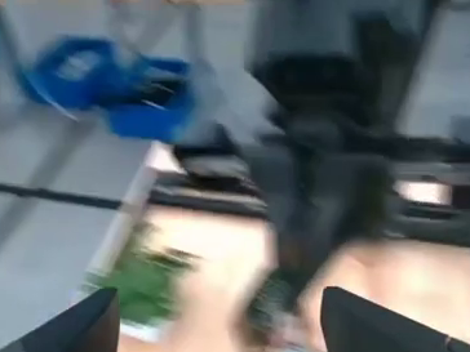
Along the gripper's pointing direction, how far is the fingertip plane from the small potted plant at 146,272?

36.7 cm.

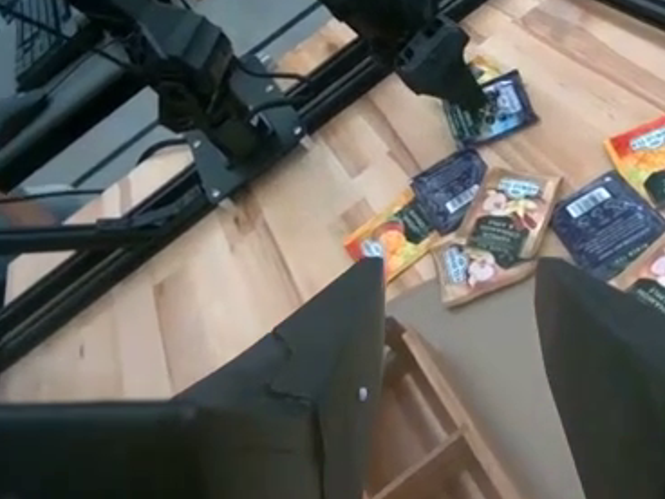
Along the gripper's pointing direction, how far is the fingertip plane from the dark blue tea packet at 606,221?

27.8 cm.

